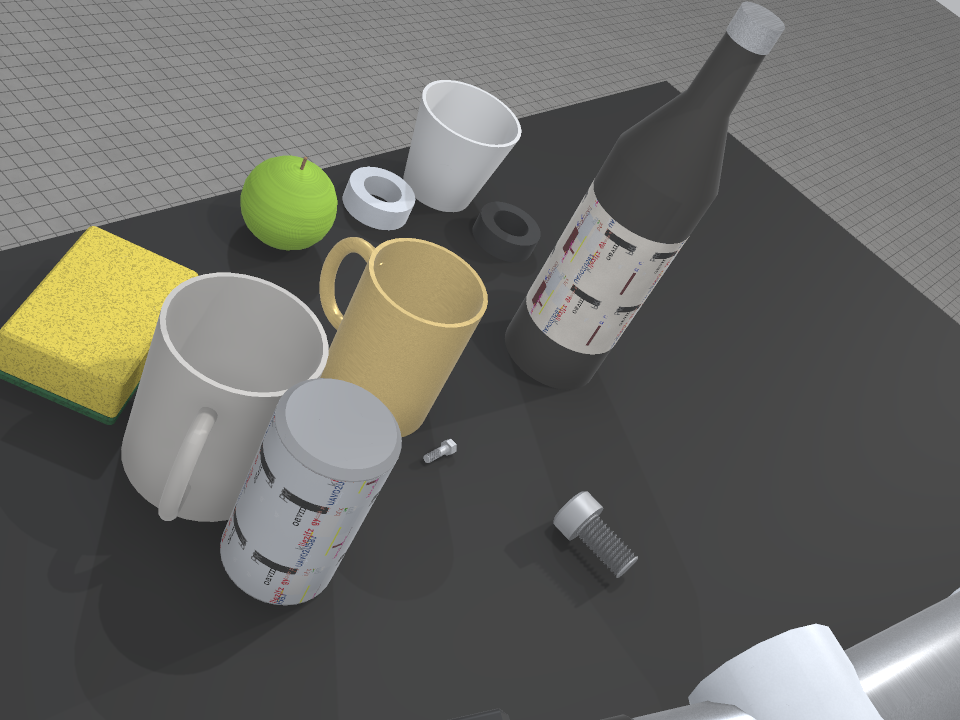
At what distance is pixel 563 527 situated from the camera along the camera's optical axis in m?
0.716

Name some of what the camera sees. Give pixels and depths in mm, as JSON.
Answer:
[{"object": "sponge", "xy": [90, 325], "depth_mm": 641}, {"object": "bolt", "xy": [440, 451], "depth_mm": 728}]

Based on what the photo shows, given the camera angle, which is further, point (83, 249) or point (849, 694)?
point (83, 249)

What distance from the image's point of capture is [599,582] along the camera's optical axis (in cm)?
71.4

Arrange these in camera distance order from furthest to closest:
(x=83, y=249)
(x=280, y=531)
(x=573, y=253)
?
(x=573, y=253) > (x=83, y=249) > (x=280, y=531)

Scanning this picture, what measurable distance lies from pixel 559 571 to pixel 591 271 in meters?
0.205

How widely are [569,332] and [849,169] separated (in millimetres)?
2553

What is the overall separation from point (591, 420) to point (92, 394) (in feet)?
1.179

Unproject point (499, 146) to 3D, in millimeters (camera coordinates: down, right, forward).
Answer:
(-170, 15, 879)

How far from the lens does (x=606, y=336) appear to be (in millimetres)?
798

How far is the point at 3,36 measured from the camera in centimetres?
200.1

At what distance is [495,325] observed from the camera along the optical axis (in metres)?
0.853

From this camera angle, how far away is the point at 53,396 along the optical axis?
0.638 m

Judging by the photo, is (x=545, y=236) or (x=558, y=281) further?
(x=545, y=236)

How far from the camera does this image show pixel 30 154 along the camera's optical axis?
181.6 centimetres

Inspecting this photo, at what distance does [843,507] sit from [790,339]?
19.4 cm

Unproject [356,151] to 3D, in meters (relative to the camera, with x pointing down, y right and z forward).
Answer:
(-0.414, -0.245, 2.196)

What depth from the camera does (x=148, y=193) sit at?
1.865 metres
